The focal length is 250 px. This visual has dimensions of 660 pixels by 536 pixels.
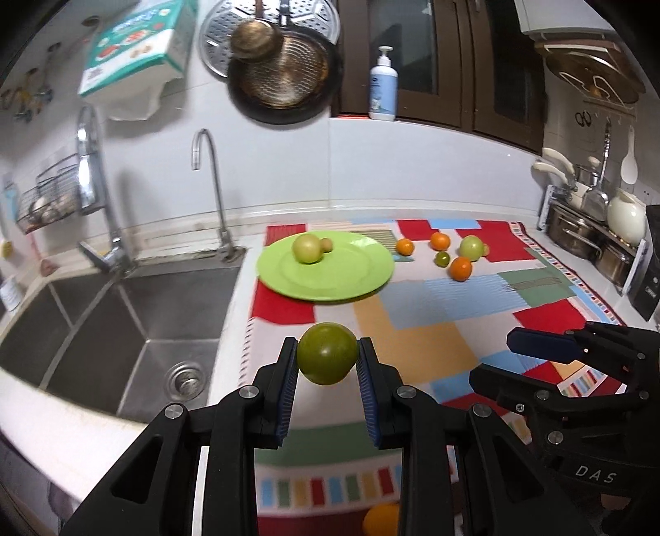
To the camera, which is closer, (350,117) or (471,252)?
(471,252)

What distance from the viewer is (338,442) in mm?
185

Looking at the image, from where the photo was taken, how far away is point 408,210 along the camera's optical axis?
1.863 ft

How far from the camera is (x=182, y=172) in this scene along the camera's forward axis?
1.518ft

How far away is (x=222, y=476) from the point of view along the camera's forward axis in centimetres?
4.2

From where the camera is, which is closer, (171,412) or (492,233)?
(171,412)

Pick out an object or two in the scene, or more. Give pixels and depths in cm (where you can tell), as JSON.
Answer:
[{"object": "small dark green fruit", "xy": [442, 259], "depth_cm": 41.3}, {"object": "green plate", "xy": [359, 264], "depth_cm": 41.9}, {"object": "pot rack", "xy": [602, 227]}, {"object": "orange", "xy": [382, 520]}, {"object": "steel sink", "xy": [124, 313], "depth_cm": 45.6}, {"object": "pale green fruit", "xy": [471, 248], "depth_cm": 42.1}]

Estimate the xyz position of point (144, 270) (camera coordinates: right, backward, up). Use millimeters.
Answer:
(-410, -462, 22)

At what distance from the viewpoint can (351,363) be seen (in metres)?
0.109

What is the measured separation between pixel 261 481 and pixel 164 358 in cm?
49.2

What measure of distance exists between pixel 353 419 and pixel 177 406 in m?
0.177

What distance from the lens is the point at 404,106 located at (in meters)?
0.499

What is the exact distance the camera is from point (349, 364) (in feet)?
0.355

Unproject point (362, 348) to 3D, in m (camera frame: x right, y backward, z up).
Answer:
(0.016, -0.111, -0.031)

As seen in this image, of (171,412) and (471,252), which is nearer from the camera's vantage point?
(171,412)

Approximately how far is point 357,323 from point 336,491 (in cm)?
19.9

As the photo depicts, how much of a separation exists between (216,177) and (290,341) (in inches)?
15.77

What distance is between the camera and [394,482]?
149mm
